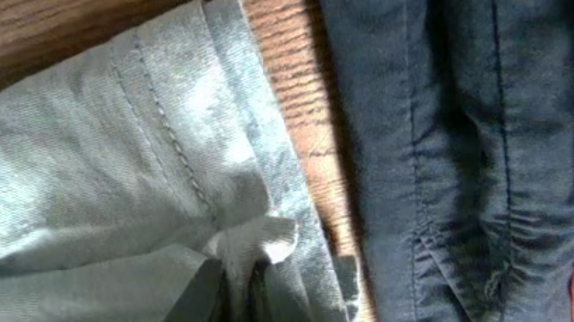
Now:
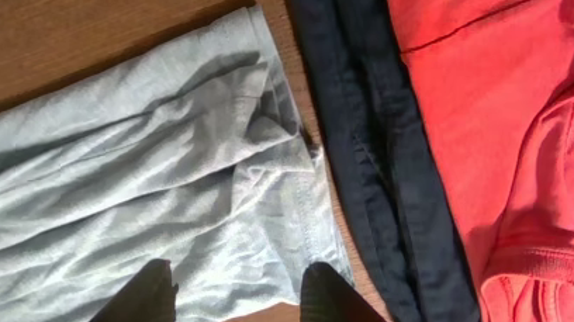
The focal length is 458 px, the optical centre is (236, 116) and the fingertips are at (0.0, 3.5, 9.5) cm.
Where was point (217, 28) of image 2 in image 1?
[125, 60]
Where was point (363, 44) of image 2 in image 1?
[497, 96]
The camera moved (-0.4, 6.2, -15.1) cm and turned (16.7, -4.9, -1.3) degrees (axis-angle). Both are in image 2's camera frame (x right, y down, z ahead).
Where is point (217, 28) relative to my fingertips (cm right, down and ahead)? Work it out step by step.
In image 1: (125, 60)
Lens distortion: small
Corrected for the turn = (125, 60) rotated by (-16.7, 4.9, 1.3) degrees = (165, 192)
Disparity in y = 192 − 28 = 164 px
Pixels from centre = 192 − 116 = 76 px
Depth = (focal length × move down − pixels from centre × move ahead) / disparity = (458 × 6.2 − 76 × (-15.1)) / 164 = (2839.6 − (-1147.6)) / 164 = 3987.2 / 164 = 24.3 cm
Right of the camera = (x − centre x) × depth / focal length = (217 − 236) × 24.3 / 458 = -1.0 cm
Down from the camera = (y − centre y) × depth / focal length = (28 − 116) × 24.3 / 458 = -4.7 cm
From the fingertips = (right, down, depth) − fingertips = (-1.0, -4.7, 24.3) − (0.0, 3.5, 9.5) = (-1.0, -8.2, 14.8) cm
Would closing now pinch that exact spot? no
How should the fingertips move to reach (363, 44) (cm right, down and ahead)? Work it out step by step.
In image 1: (497, 96)
Lens distortion: small
Corrected for the turn = (497, 96) rotated by (-16.7, 4.9, 1.3) degrees = (561, 242)
Disparity in x = 561 − 363 = 198 px
Pixels from centre = 561 − 236 = 325 px
Depth = (focal length × move right − pixels from centre × move ahead) / disparity = (458 × (-0.4) − 325 × (-15.1)) / 198 = (-183.2 − (-4907.5)) / 198 = 4724.3 / 198 = 23.9 cm
Right of the camera = (x − centre x) × depth / focal length = (363 − 236) × 23.9 / 458 = 6.6 cm
Down from the camera = (y − centre y) × depth / focal length = (44 − 116) × 23.9 / 458 = -3.8 cm
From the fingertips = (right, down, depth) − fingertips = (6.6, -3.8, 23.9) − (0.0, 3.5, 9.5) = (6.6, -7.3, 14.4) cm
Would closing now pinch that exact spot? no
